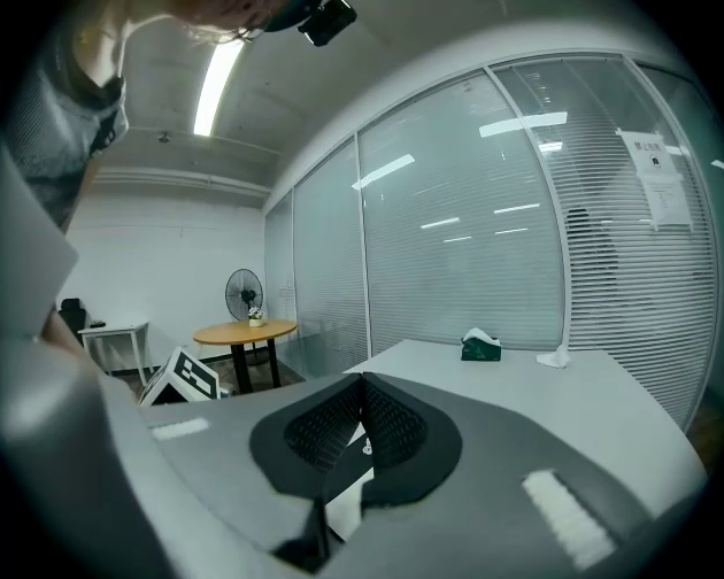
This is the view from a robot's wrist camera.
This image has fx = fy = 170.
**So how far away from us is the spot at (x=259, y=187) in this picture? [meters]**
2.301 meters

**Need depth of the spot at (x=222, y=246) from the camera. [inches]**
89.0 inches

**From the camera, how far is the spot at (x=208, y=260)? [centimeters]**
212.2 centimeters

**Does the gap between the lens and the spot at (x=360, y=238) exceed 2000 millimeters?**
No

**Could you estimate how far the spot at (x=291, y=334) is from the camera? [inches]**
81.2 inches

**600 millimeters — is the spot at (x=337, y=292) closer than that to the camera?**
No

